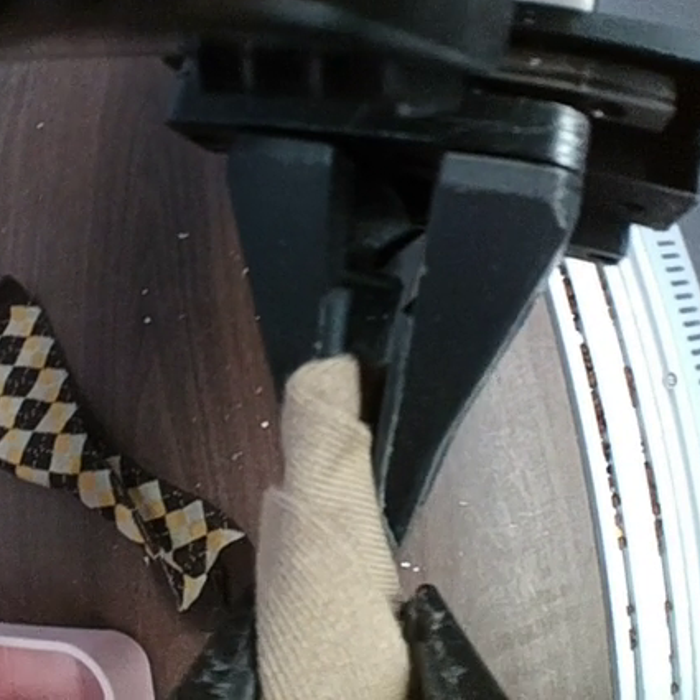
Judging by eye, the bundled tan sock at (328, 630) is 71 mm from the camera.
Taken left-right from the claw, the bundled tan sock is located 2 mm to the left.
